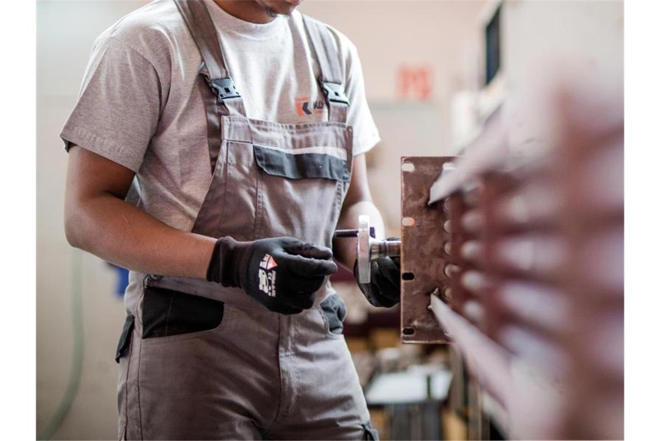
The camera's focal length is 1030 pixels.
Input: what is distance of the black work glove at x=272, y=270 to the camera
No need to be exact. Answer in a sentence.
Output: Relative to the camera, the black work glove at x=272, y=270 sits at a depth of 1.6 m.
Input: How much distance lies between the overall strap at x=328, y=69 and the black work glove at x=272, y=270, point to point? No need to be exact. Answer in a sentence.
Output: From the overall strap at x=328, y=69 to the black work glove at x=272, y=270 it is 0.5 m.
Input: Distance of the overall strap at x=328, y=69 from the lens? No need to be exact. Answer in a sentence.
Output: In this image, the depth of the overall strap at x=328, y=69 is roughly 1.9 m.
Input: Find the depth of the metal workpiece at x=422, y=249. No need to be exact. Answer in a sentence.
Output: Relative to the camera, the metal workpiece at x=422, y=249 sits at a depth of 1.6 m.
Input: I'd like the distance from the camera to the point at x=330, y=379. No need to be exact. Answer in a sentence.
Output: The picture puts the point at x=330, y=379 at a depth of 1.8 m.
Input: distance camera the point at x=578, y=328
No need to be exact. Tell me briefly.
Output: The point at x=578, y=328 is at a depth of 1.1 m.
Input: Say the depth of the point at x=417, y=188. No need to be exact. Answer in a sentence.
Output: Along the camera's viewing axis, the point at x=417, y=188 is 1.7 m out.
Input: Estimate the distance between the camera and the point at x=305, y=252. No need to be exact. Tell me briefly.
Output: The camera depth at the point at x=305, y=252 is 1.6 m.
